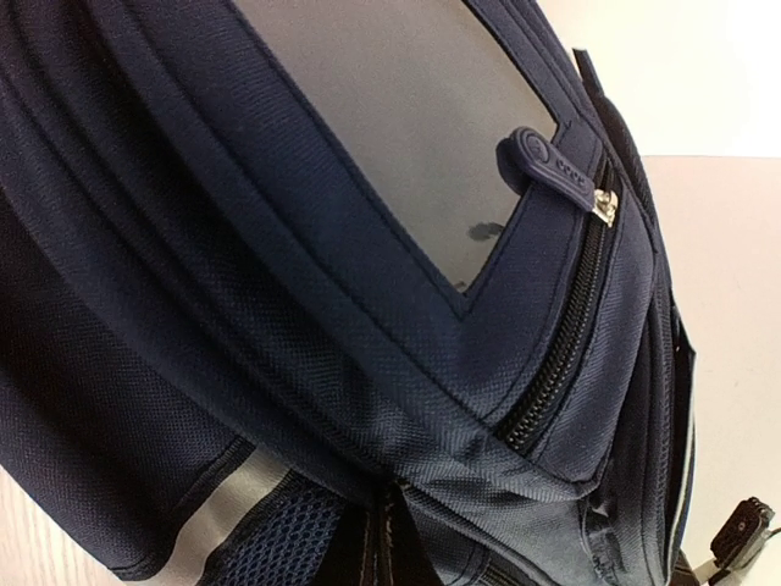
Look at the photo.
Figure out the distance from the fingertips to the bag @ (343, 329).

Around 5 cm

